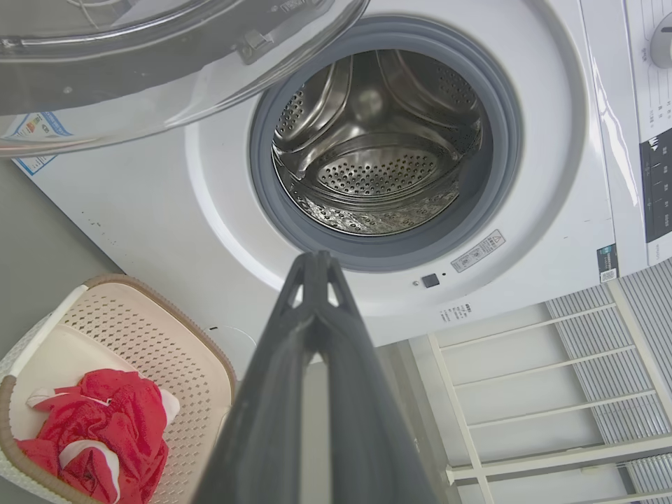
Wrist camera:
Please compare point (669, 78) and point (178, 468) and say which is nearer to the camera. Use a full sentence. Between point (669, 78) and point (178, 468), the one more in the foreground is point (669, 78).
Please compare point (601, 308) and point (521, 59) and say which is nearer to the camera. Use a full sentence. Between point (601, 308) and point (521, 59), the one more in the foreground is point (521, 59).
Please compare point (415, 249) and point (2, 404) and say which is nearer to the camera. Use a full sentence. Between point (415, 249) and point (2, 404), the one more in the foreground is point (2, 404).
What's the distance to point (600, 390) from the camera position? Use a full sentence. Seen from the camera, point (600, 390) lies at a depth of 1629 millimeters.
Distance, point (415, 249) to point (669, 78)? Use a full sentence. The estimated distance from point (669, 78) to point (415, 249) is 355 millimeters.
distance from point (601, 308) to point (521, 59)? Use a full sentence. Between point (601, 308) and point (521, 59), the distance is 1768 millimeters.
